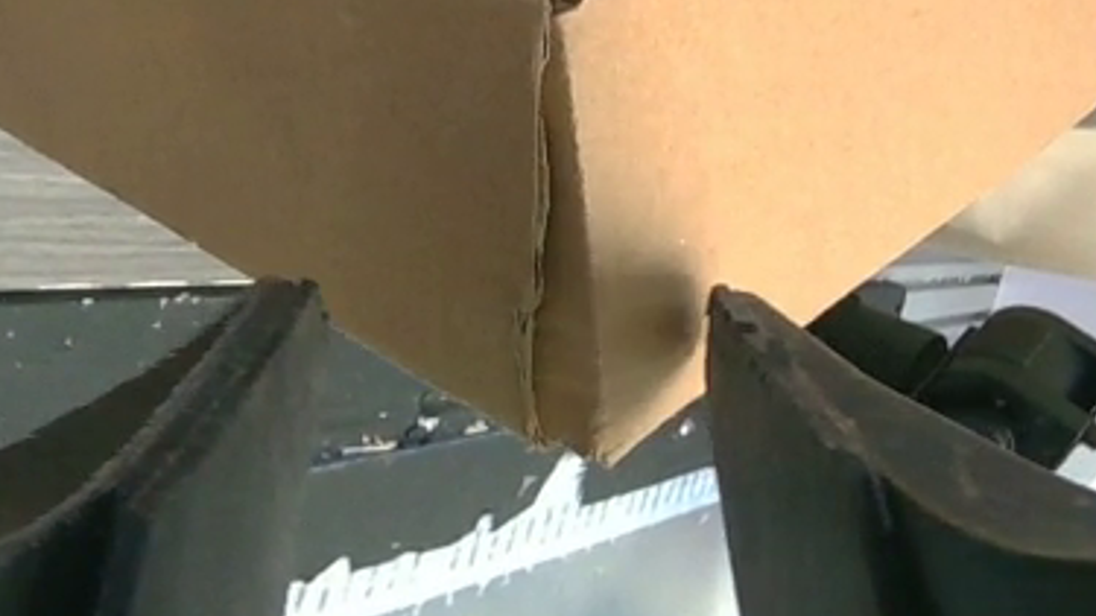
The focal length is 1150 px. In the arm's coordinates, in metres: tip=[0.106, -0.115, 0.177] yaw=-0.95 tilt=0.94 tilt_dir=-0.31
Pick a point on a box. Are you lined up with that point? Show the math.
Box: pixel (521, 54)
Going straight down, the gripper lands at: (508, 304)
Error right in the picture ≈ -0.008 m
Error up in the picture ≈ 0.037 m
Picture right, in the arm's axes = (cos(yaw), sin(yaw)) = (cos(-0.95), sin(-0.95)) = (0.582, -0.813)
Picture up, in the arm's axes = (-sin(yaw), cos(yaw)) = (0.813, 0.582)
Move = error right · picture right + error up · picture up = -0.008 · (0.582, -0.813) + 0.037 · (0.813, 0.582) = (0.025, 0.028) m
Target = tip + move = (0.106, -0.115) + (0.025, 0.028) = (0.131, -0.087) m
Distance to move = √(0.025² + 0.028²) = 0.038 m
Lined up (within 0.02 m)? 0.038 ≥ 0.02, so no
